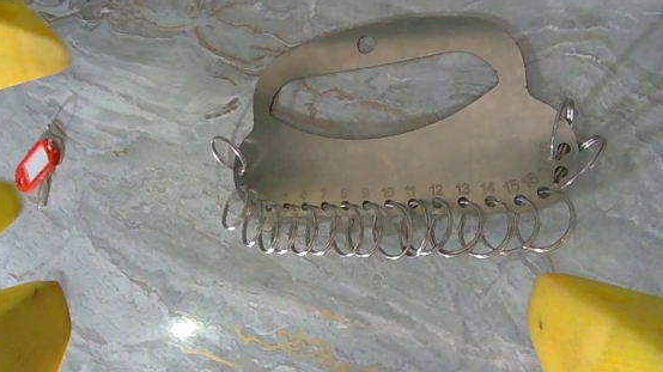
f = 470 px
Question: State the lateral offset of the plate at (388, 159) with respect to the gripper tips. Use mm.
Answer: 40 mm to the right.

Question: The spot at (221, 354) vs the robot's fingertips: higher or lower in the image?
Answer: Lower.

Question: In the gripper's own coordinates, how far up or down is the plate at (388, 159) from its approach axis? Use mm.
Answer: 28 mm down.

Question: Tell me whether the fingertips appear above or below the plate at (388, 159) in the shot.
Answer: Below.

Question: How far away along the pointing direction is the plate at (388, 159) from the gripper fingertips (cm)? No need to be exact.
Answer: 11 cm.

